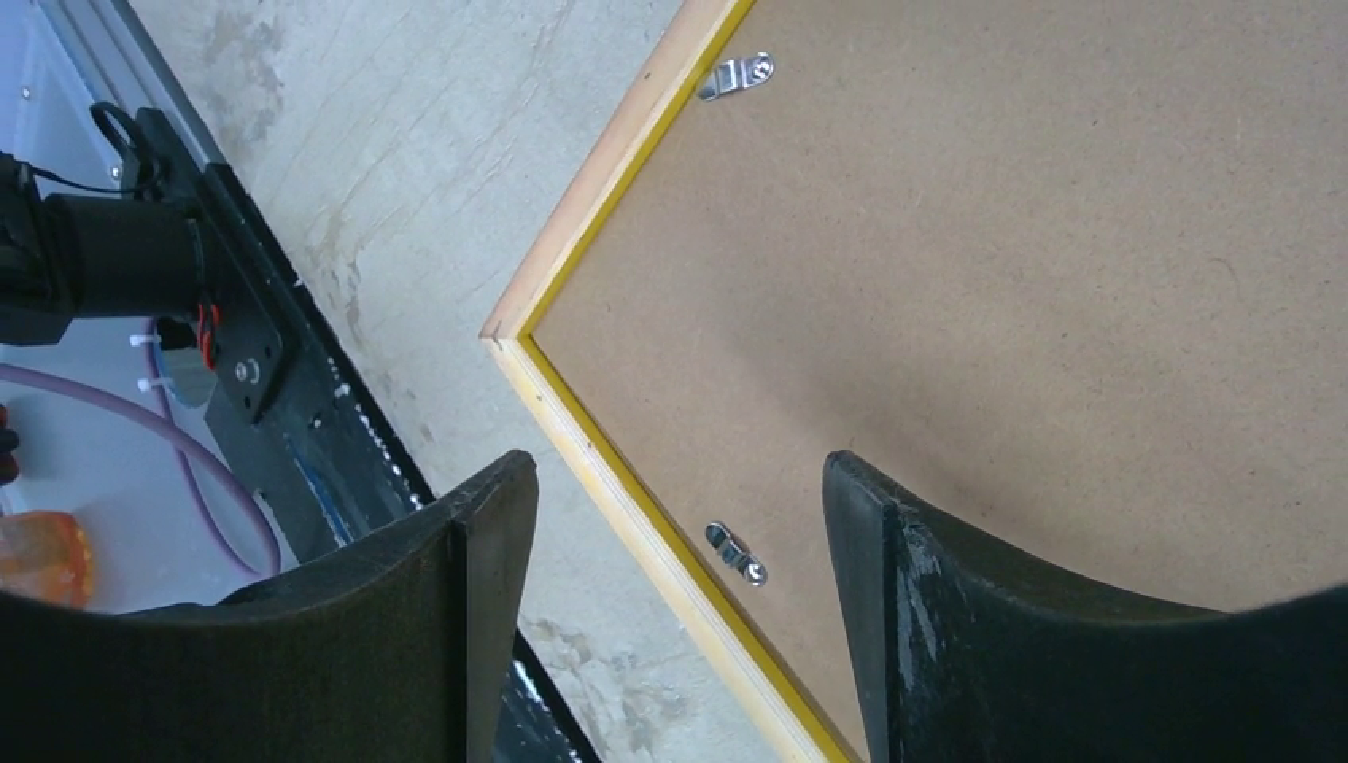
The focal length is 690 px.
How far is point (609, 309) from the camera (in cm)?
22.5
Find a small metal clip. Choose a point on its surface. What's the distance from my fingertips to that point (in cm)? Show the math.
Where the fingertips would meet: at (679, 463), depth ≈ 15.0 cm
Small metal clip: at (736, 75), depth ≈ 18.9 cm
Forward = object depth - fingertip depth = 18.9 - 15.0 = 3.9 cm
Right of the fingertips ≈ 1.5 cm
Down from the fingertips ≈ -10.2 cm
Total distance = √(forward² + right² + down²) = √(3.9² + 1.5² + (-10.2)²) = 11.0 cm
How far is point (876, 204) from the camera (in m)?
0.174
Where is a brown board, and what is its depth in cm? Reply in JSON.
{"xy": [967, 258], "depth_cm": 16.4}
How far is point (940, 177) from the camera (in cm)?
16.5
